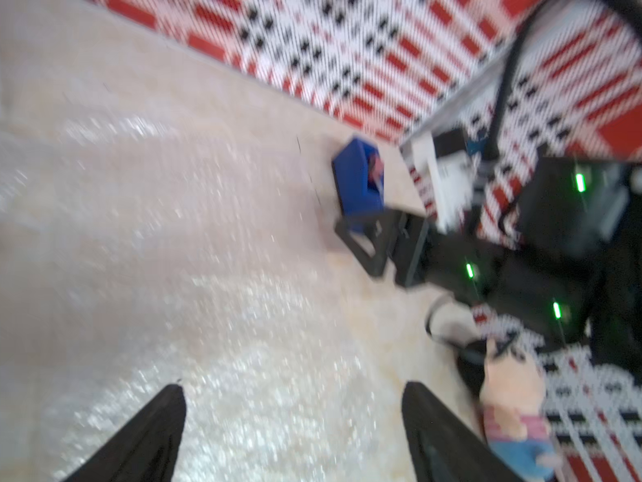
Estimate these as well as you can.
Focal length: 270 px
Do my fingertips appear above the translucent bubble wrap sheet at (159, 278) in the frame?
no

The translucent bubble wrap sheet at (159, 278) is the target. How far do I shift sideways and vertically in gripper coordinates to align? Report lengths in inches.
left 4.9 inches / down 2.3 inches

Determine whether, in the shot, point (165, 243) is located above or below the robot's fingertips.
above

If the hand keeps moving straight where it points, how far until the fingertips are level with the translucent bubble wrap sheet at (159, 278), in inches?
6.2 inches

